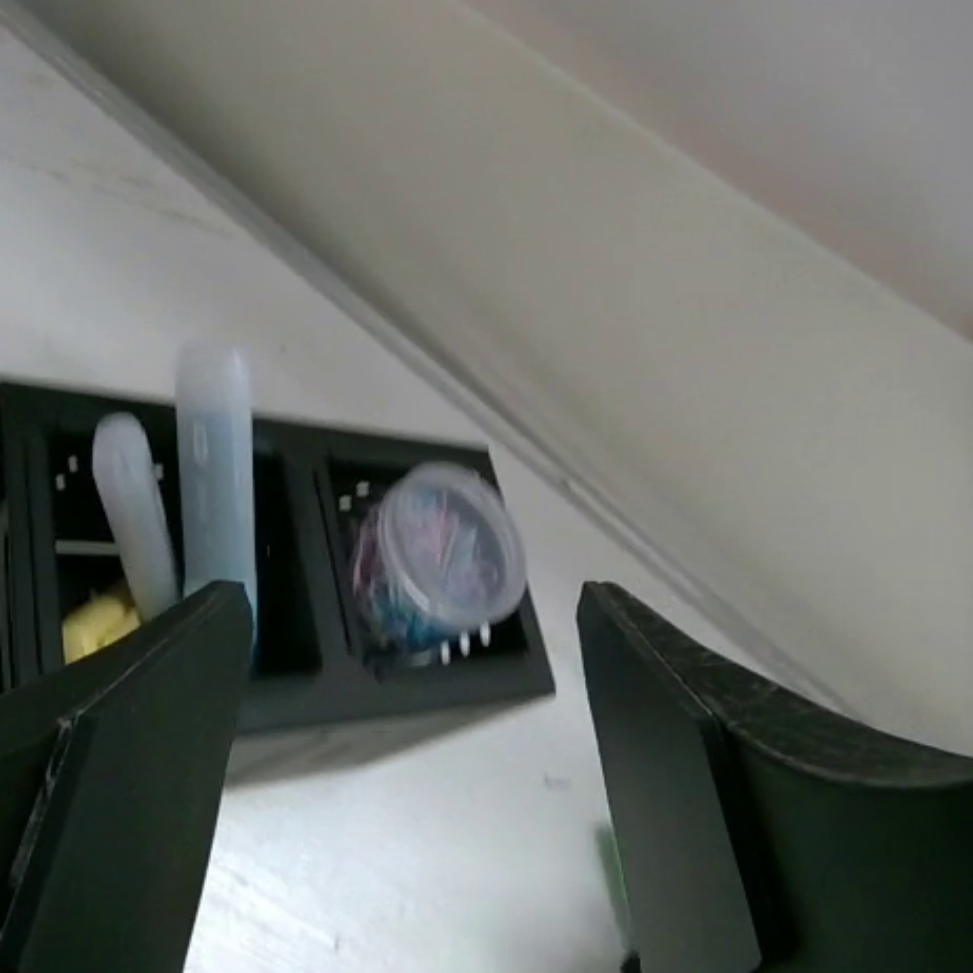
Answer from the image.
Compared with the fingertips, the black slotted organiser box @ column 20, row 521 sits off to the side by 10.4 cm to the left.
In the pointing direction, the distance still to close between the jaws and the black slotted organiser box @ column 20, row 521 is 5.0 cm.
